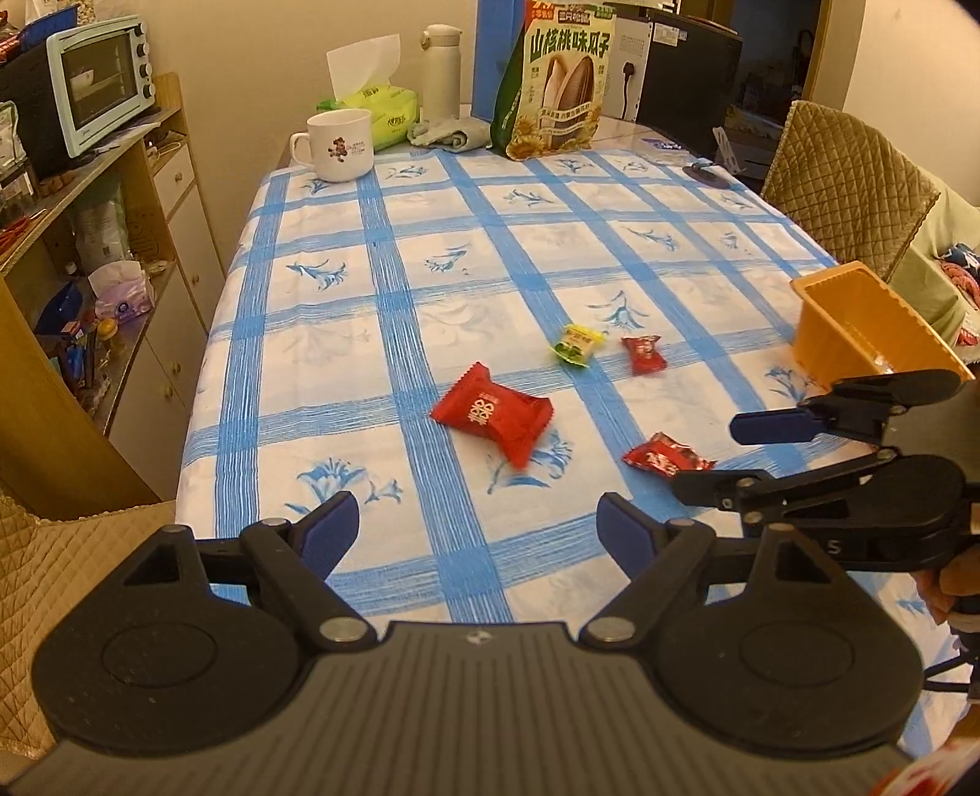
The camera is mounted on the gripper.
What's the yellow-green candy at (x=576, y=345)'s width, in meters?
~0.026 meters.
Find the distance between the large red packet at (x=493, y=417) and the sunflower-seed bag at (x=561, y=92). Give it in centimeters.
~53.2 centimeters.
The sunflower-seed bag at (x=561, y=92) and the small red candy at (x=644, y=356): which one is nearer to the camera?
The small red candy.
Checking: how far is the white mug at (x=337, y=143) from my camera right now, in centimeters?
~47.5 centimeters.
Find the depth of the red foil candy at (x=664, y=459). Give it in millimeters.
~250 millimeters.
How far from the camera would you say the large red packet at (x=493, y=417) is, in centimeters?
~25.5 centimeters.
